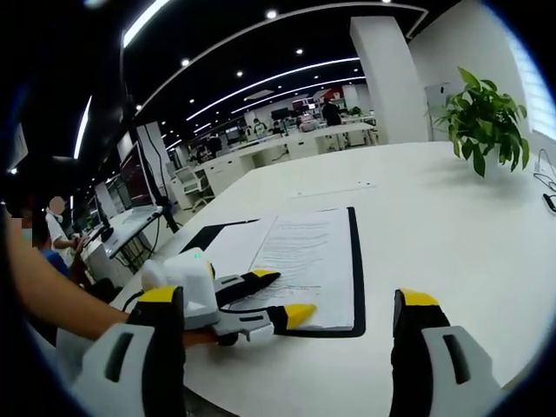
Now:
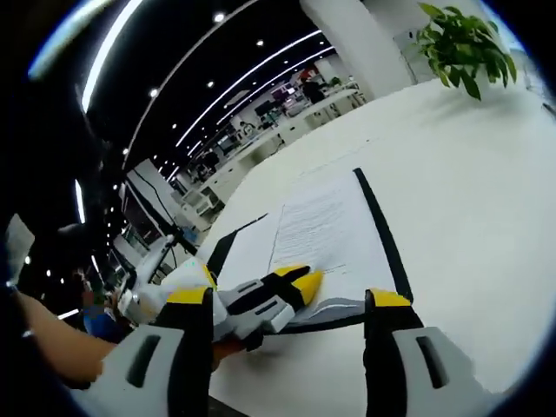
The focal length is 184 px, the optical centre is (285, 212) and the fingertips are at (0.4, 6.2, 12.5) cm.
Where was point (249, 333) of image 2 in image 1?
[227, 333]
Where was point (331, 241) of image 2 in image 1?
[311, 265]
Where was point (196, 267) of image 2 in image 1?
[201, 260]
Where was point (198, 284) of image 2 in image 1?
[195, 275]
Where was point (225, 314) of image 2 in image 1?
[215, 307]
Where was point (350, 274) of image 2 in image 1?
[322, 297]
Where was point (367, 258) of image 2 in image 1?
[338, 289]
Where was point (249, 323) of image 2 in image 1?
[230, 325]
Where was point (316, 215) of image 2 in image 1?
[303, 237]
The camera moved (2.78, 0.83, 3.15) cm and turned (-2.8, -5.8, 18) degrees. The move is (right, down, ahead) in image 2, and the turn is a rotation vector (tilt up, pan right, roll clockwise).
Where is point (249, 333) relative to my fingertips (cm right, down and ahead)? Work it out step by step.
In image 1: (227, 333)
Lens distortion: large, but it mostly cancels out here
Without the rotation = (227, 333) rotated by (2.8, 5.8, -18) degrees = (285, 327)
Parallax in x = 285 - 249 = 36 px
Pixels from centre = 285 - 285 = 0 px
Depth = (focal length * move right - pixels from centre * move ahead) / parallax = (184 * 2.78 - 0 * 3.15) / 36 = (511.52 - 0) / 36 = 511.52 / 36 = 14.2 cm
Right of the camera ≈ -3.3 cm
Down from the camera ≈ 11.2 cm
From the fingertips = (right, down, depth) - fingertips = (-3.3, 11.2, 14.2) - (0.4, 6.2, 12.5) = (-3.7, 5.0, 1.7) cm
Would the fingertips close on that exact spot? no
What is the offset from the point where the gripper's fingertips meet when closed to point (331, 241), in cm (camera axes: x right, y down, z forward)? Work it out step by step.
In image 1: (311, 265)
Lens distortion: small
Without the rotation = (311, 265) rotated by (2.8, 5.8, -18) degrees = (344, 243)
Parallax in x = 344 - 331 = 13 px
Pixels from centre = 344 - 285 = 59 px
Depth = (focal length * move right - pixels from centre * move ahead) / parallax = (184 * 2.78 - 59 * 3.15) / 13 = (511.52 - 185.85) / 13 = 325.67 / 13 = 25.1 cm
Right of the camera ≈ 6.5 cm
Down from the camera ≈ 4.1 cm
From the fingertips = (right, down, depth) - fingertips = (6.5, 4.1, 25.1) - (0.4, 6.2, 12.5) = (6.1, -2.1, 12.6) cm
Would the fingertips close on that exact spot? no
